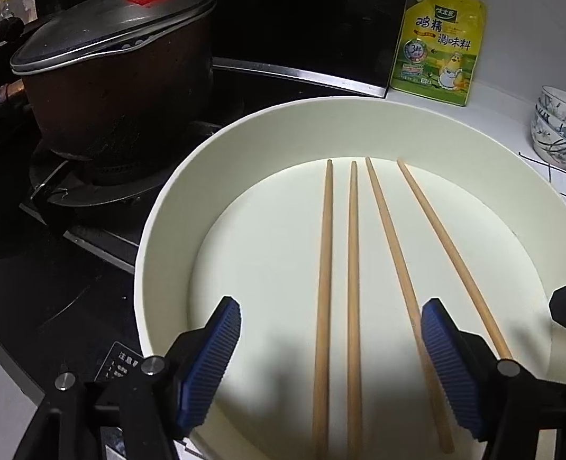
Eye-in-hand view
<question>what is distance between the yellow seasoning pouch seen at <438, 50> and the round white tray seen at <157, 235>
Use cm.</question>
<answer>45.3 centimeters</answer>
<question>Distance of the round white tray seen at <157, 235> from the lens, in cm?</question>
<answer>16.3 centimeters</answer>
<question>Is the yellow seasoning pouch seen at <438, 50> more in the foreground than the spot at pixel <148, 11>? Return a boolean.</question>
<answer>False</answer>
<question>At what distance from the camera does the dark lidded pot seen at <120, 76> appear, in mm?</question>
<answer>182 millimeters</answer>
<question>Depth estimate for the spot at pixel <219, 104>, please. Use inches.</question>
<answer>11.3 inches</answer>
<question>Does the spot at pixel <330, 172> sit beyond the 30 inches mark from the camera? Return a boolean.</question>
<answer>False</answer>
